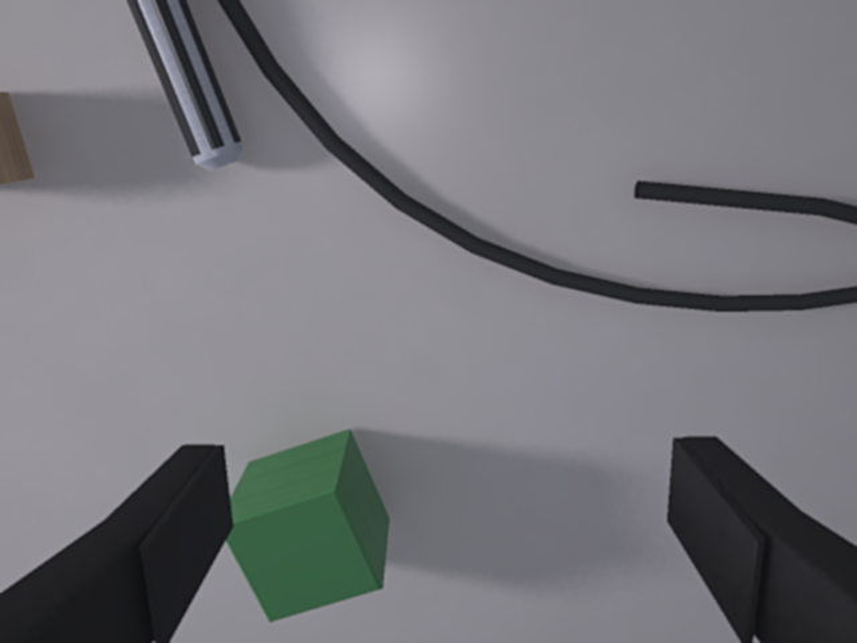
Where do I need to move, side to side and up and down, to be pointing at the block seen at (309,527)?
Left: 4.1 centimeters, down: 4.9 centimeters
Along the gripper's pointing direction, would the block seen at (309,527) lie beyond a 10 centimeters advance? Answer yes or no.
No
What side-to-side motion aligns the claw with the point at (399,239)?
Left: 1.5 centimeters
